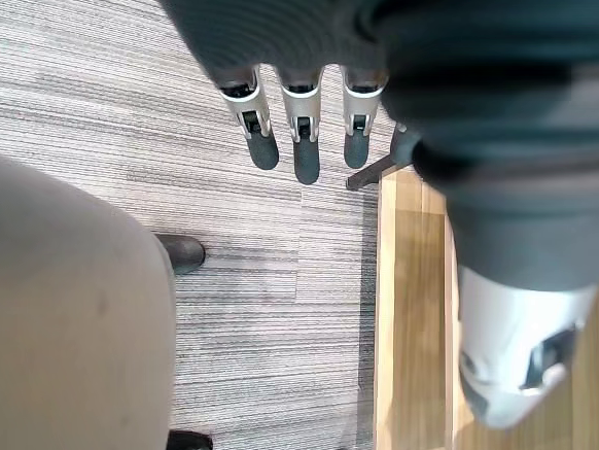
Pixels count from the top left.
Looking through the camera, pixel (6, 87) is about 46.8 centimeters away.
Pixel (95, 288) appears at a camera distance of 12.5 centimeters.
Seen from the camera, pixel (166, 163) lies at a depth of 52.4 centimeters.
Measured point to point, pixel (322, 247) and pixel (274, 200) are 13.0 centimeters apart.
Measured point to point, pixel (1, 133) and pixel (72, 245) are 49.7 centimeters apart.
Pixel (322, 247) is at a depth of 59.8 centimeters.
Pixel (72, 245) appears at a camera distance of 12.3 centimeters.
